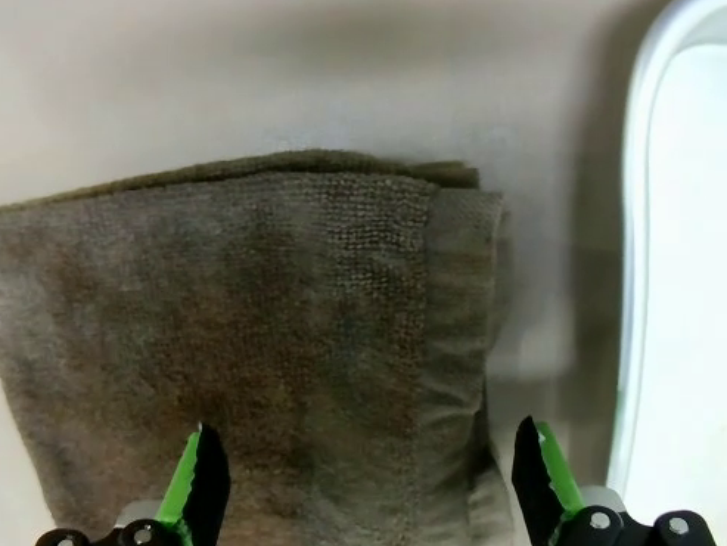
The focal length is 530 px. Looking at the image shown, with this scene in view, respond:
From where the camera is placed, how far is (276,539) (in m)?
0.165

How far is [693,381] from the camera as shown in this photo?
15.8 cm

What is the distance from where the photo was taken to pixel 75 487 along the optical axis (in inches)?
6.50

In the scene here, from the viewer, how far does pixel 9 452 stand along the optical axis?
6.74 inches

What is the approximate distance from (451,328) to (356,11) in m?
0.084

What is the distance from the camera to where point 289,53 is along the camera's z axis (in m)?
0.132

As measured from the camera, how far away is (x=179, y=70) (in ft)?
0.435

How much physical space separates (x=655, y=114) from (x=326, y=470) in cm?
14.1

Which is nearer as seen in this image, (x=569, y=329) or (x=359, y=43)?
(x=359, y=43)

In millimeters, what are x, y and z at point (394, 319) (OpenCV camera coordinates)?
(8, 11, 132)

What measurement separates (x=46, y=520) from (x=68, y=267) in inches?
4.83

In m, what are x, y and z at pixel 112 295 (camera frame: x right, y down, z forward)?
(-0.071, 0.006, 0.141)

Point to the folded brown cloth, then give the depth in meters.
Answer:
[233, 357], 0.145 meters

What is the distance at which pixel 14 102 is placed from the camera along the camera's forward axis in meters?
0.133

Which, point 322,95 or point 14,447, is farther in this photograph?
point 14,447

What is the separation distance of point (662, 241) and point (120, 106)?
0.161 metres

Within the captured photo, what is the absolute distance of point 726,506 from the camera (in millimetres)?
178
